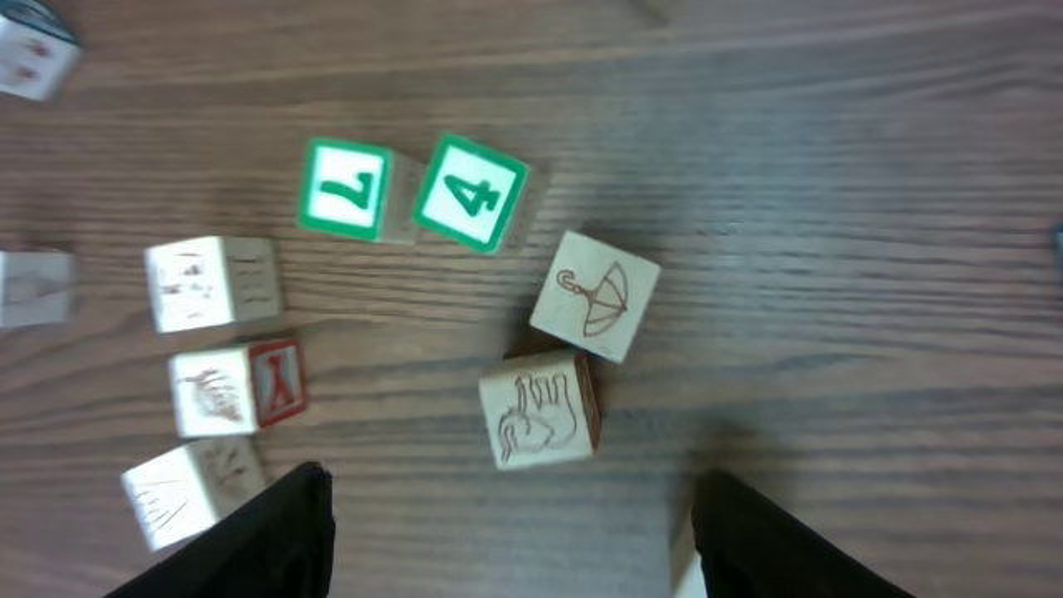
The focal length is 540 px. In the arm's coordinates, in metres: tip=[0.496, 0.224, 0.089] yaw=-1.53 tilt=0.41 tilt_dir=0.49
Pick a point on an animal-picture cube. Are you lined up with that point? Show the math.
Animal-picture cube: at (540, 417)
Where the gripper would land: (568, 402)
Error right in the image ≈ -0.009 m
Error up in the image ≈ -0.006 m
Image right, in the arm's axes = (cos(yaw), sin(yaw)) = (cos(-1.53), sin(-1.53)) = (0.041, -0.999)
Image up, in the arm's axes = (-sin(yaw), cos(yaw)) = (0.999, 0.041)
Move = error right × image right + error up × image up = -0.009 × (0.041, -0.999) + (-0.006) × (0.999, 0.041) = (-0.006, 0.009) m
Goal = tip + move = (0.496, 0.224) + (-0.006, 0.009) = (0.490, 0.233) m
Length of the move = √((-0.006)² + 0.009²) = 0.011 m
Lined up (within 0.02 m)? 0.011 < 0.02, so yes
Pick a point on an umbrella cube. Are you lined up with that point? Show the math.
Umbrella cube: at (597, 294)
Where the gripper would land: (568, 402)
Error right in the image ≈ 0.007 m
Error up in the image ≈ 0.032 m
Image right, in the arm's axes = (cos(yaw), sin(yaw)) = (cos(-1.53), sin(-1.53)) = (0.041, -0.999)
Image up, in the arm's axes = (-sin(yaw), cos(yaw)) = (0.999, 0.041)
Move = error right × image right + error up × image up = 0.007 × (0.041, -0.999) + 0.032 × (0.999, 0.041) = (0.032, -0.006) m
Goal = tip + move = (0.496, 0.224) + (0.032, -0.006) = (0.528, 0.218) m
Length of the move = √(0.032² + (-0.006)²) = 0.033 m
Lined up (within 0.02 m)? 0.033 ≥ 0.02, so no
